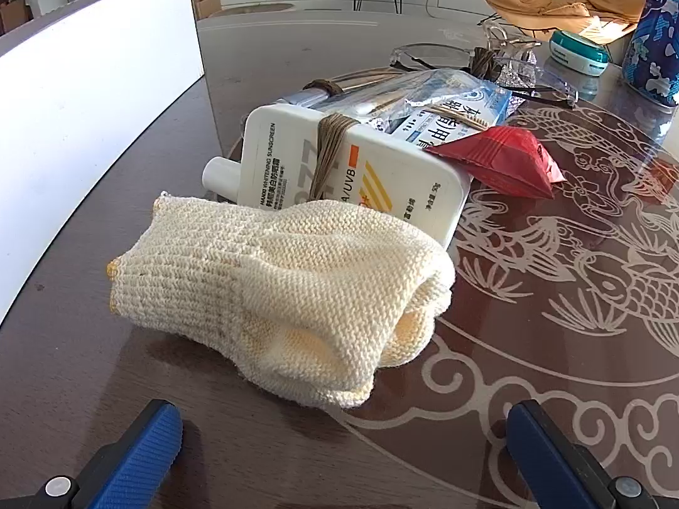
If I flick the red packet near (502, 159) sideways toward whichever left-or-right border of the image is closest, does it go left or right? right
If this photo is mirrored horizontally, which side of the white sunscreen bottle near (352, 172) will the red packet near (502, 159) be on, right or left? left
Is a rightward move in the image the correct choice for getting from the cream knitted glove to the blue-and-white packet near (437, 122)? yes
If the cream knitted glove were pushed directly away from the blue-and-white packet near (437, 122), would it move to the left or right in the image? left
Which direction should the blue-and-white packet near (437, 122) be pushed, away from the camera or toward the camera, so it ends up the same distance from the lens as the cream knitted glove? toward the camera
